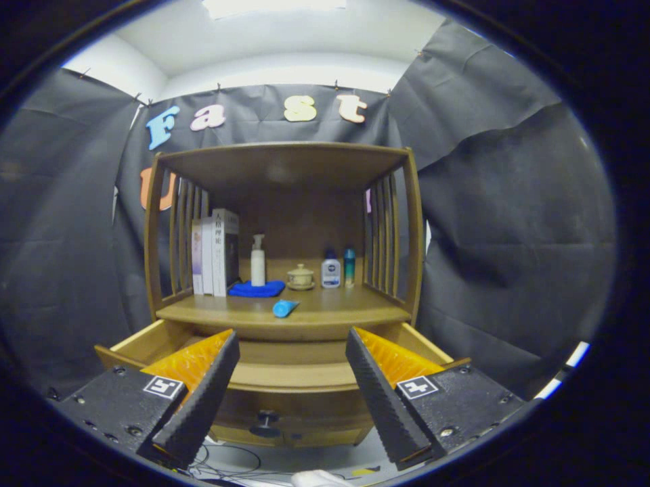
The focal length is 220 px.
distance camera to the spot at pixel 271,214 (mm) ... 700
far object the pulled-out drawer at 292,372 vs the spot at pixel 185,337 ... spot at pixel 185,337
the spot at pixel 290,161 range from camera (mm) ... 458
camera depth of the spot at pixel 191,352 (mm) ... 92
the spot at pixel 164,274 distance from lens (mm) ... 856
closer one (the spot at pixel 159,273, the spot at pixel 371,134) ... spot at pixel 159,273
